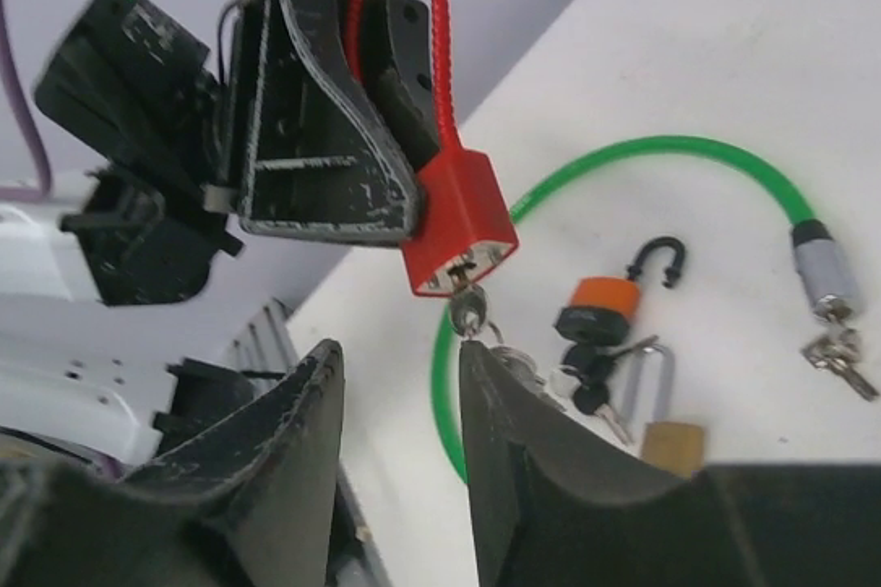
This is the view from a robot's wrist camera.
### If someone said the silver cylinder near (x=833, y=292) is to the right of the rigid red lock in this photo, would they be right?
yes

### Is a small leftward camera yaw a good way to centre the brass padlock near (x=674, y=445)?
no

### Imagine walking toward the camera from a point far beyond both objects along its line of sight. Which would you reach second, the rigid red lock or the silver cylinder near (x=833, y=292)?
the rigid red lock

### Suppose the silver cylinder near (x=833, y=292) slid a tiny bit right within the picture. Would its on-screen distance from the brass padlock grow?
yes

### In a camera coordinate system whose z axis points into the scene, would the rigid red lock sit at a higher z than the brass padlock?
no

### Once the picture is rotated 180 degrees, which would have the smaller top-origin y pixel value, the silver cylinder near (x=833, y=292) or the brass padlock?
the brass padlock

